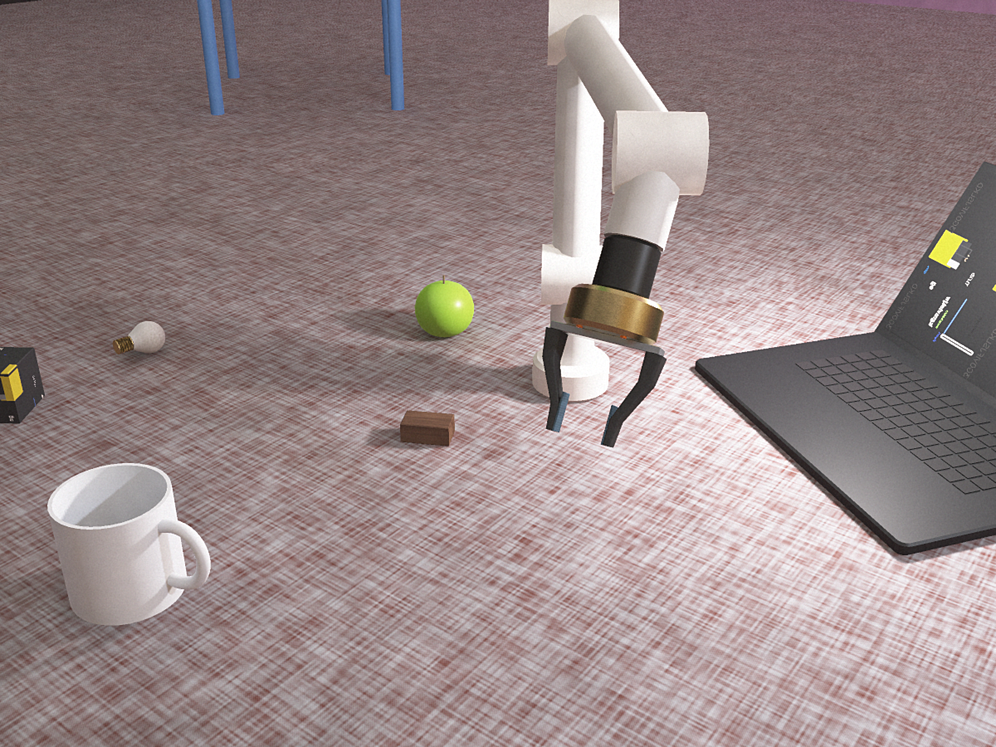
[request] Compute the norm of the vector from the bulb seen at (x=141, y=339) to the mug seen at (x=126, y=553).
[reply] 0.454 m
[request] What depth does the camera see the mug seen at (x=126, y=553) at?
[reply] 0.731 m
[request] Along the viewing direction, how far away is the bulb seen at (x=141, y=339)?
[reply] 1.134 m
[request] Am I right that the surface at (x=970, y=260) is closer to the camera than the surface at (x=622, y=102), or not?
[reply] no
[request] Please report the distance between the lens and the laptop seen at (x=897, y=394).
[reply] 1.053 m
[request] the depth at the block seen at (x=427, y=427)?
[reply] 0.975 m
[request] The surface at (x=295, y=652) closer than 2 m to the lens?
[reply] yes
